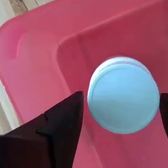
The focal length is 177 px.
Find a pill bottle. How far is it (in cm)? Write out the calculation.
Position in the image: (123, 102)
Endpoints: (87, 95), (159, 95)
Apparent span = 159 - 87 = 72 px
Real span ≈ 3.5 cm
Distance = focal length · real span / apparent span = 177 · 3.5 / 72 = 8.6 cm
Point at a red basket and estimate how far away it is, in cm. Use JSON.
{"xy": [31, 75], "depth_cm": 12.4}
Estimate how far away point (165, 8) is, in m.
0.151
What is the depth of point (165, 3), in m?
0.151
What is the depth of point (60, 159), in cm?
6.9
